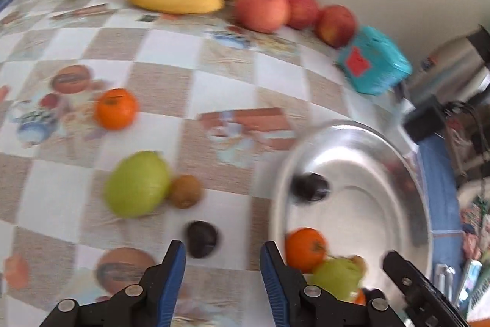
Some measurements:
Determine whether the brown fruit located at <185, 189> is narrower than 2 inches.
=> Yes
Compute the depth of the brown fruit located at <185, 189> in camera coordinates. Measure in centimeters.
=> 15.8 centimeters
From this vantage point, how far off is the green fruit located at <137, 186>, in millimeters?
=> 140 millimeters
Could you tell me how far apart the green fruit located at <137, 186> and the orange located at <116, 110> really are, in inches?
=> 2.7 inches
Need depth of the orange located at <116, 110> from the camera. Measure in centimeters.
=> 16.0 centimeters
